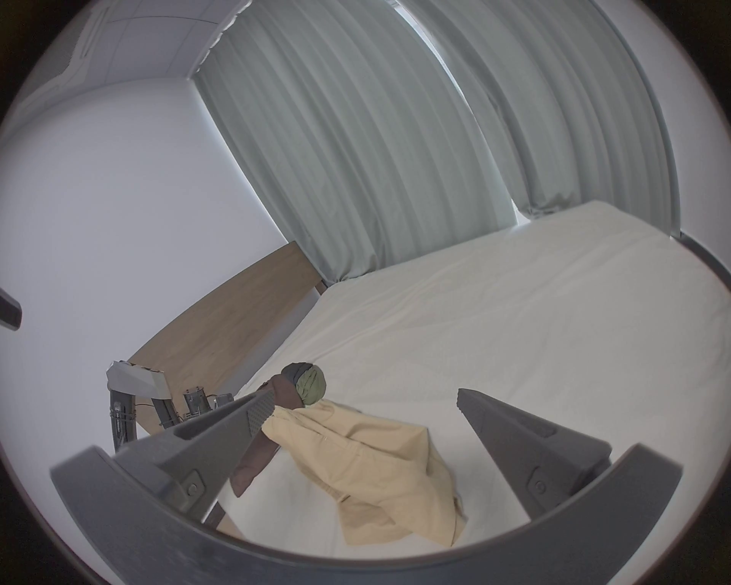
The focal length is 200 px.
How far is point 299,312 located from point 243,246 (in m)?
0.601

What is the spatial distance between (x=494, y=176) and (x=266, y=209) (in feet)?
5.092

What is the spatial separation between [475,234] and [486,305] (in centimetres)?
68.0

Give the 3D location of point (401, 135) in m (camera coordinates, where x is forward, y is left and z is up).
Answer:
(0.869, -0.199, 0.841)

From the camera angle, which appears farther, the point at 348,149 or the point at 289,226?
the point at 289,226

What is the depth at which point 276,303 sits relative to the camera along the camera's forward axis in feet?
4.002

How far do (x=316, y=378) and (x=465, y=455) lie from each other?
1.667 ft

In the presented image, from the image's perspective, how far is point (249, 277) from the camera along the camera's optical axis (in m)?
1.116

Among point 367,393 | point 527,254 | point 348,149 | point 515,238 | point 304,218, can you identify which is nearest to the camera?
point 367,393

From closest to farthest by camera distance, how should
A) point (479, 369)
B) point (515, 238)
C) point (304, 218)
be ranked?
point (479, 369) → point (515, 238) → point (304, 218)

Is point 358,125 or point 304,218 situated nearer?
point 358,125

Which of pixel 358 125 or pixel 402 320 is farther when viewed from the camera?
pixel 358 125

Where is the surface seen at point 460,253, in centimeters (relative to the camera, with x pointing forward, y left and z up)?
(97.1, -50.6, 21.1)

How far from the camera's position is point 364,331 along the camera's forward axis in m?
0.781

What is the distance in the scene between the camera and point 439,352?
0.508 metres

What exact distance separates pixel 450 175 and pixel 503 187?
0.300 m

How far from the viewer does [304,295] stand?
142.0 centimetres

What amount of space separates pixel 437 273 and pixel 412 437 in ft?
2.417

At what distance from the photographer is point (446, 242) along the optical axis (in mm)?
1144

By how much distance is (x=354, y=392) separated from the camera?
53.9 centimetres

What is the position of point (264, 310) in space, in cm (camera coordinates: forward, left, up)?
(113.8, 61.9, -10.6)

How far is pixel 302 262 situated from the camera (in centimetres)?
148.3

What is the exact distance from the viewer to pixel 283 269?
134.0 centimetres
